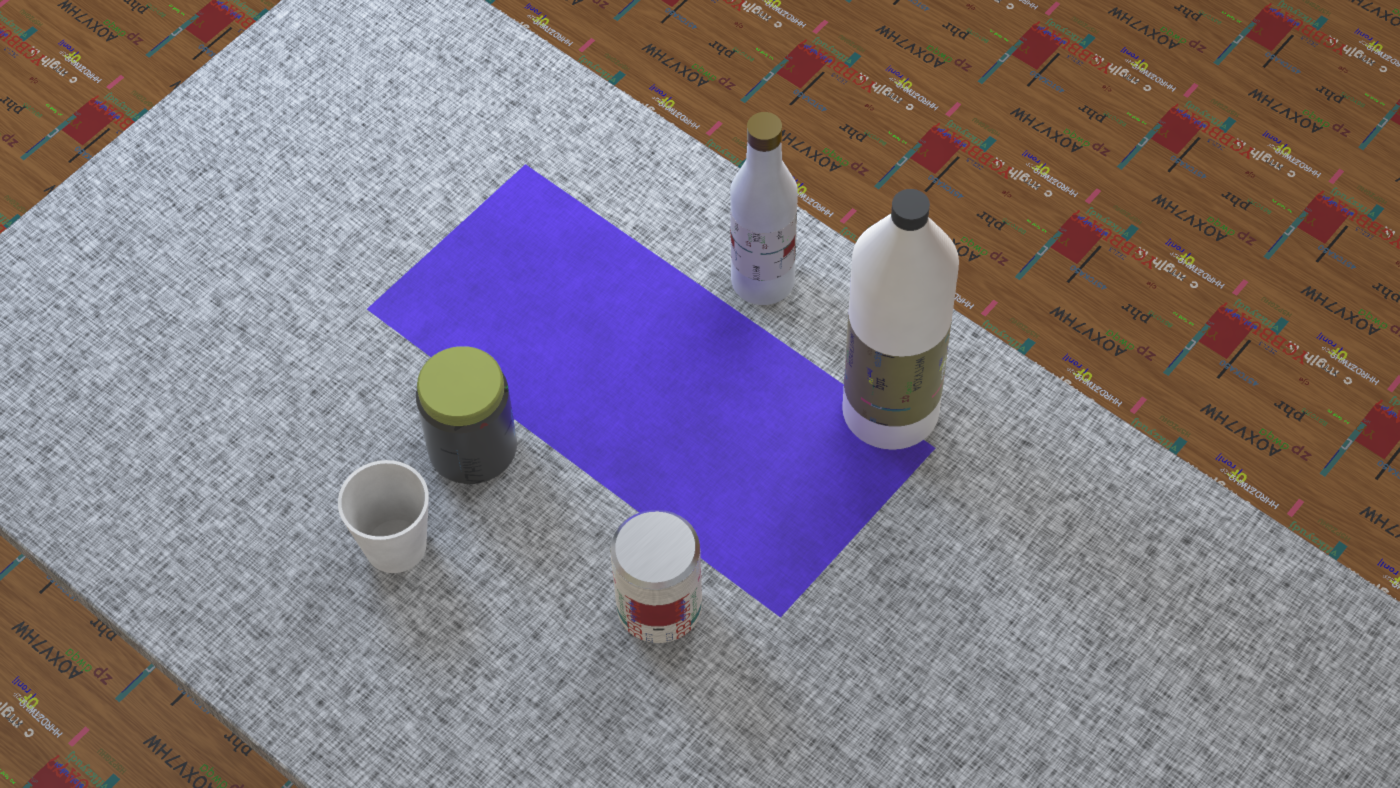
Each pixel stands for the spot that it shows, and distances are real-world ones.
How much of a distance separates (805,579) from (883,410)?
0.16 m

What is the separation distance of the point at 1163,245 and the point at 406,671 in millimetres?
1512

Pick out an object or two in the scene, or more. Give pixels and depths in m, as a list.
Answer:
- can (657,576): 1.934 m
- cup (387,514): 2.080 m

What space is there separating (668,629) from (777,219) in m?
0.38

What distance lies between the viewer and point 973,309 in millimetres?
3122

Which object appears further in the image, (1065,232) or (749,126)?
(1065,232)

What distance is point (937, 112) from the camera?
10.813ft

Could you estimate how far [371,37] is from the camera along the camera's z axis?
2.38m

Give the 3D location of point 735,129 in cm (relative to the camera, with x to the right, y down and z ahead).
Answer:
(4.9, -36.8, 328.6)

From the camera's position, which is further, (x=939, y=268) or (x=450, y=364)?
(x=450, y=364)

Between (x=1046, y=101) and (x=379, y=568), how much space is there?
1562 millimetres

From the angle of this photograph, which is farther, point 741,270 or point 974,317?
point 974,317

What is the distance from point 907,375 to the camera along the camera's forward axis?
2.01 metres

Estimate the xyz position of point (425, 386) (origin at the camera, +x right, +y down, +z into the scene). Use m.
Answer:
(-0.236, -0.006, 2.029)

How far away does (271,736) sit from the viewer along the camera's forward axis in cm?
198.5

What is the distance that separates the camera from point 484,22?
239.1 cm

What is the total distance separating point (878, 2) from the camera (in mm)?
3403

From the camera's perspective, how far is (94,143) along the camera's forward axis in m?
3.29
